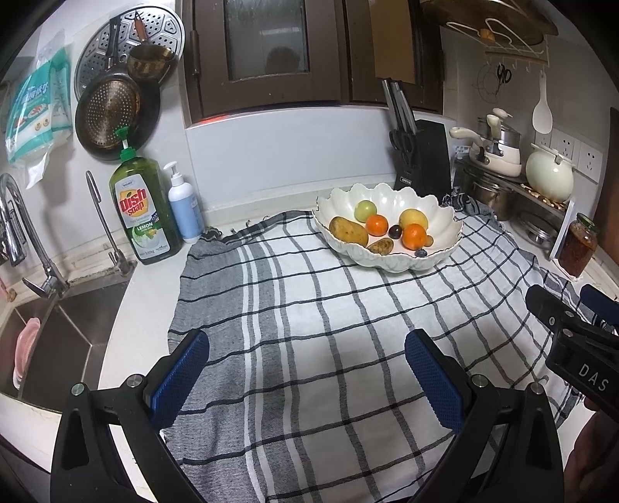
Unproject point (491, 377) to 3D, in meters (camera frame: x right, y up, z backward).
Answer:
(0.232, -0.144, -0.205)

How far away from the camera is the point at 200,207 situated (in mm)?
528

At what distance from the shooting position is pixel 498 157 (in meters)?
0.436

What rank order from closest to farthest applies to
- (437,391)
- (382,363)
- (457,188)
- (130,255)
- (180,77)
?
(437,391), (382,363), (180,77), (130,255), (457,188)

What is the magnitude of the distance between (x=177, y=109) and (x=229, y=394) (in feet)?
1.747

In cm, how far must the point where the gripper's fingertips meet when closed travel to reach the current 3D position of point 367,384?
16.0

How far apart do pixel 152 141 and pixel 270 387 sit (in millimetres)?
529

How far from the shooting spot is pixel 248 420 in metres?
0.205

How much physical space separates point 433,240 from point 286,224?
1.040 ft

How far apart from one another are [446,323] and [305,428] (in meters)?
0.231

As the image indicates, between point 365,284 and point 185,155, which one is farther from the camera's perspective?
point 185,155

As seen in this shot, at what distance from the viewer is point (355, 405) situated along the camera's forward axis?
0.216m

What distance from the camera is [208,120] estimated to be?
44.2cm

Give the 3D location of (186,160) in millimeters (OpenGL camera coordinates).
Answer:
(-272, 231, -452)

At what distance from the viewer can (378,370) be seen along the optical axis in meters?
0.247

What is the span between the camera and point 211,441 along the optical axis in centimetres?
18.0

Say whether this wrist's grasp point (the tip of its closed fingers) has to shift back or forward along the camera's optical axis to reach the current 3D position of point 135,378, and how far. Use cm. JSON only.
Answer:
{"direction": "back", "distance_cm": 6.9}

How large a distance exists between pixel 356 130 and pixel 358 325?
47.0cm

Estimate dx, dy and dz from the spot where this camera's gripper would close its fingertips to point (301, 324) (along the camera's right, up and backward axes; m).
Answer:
(-0.008, -0.047, -0.179)

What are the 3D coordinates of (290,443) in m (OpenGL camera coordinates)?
(-0.016, -0.179, -0.185)

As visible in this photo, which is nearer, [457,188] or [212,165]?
[212,165]

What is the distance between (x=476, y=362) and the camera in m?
0.229

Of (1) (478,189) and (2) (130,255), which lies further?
(1) (478,189)

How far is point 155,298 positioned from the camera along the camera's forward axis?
36.3 centimetres

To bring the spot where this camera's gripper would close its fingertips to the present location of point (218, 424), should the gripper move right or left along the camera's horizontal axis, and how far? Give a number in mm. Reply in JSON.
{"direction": "left", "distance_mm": 93}

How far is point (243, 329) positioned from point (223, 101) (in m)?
0.501

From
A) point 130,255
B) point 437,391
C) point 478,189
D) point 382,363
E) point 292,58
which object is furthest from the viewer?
point 478,189
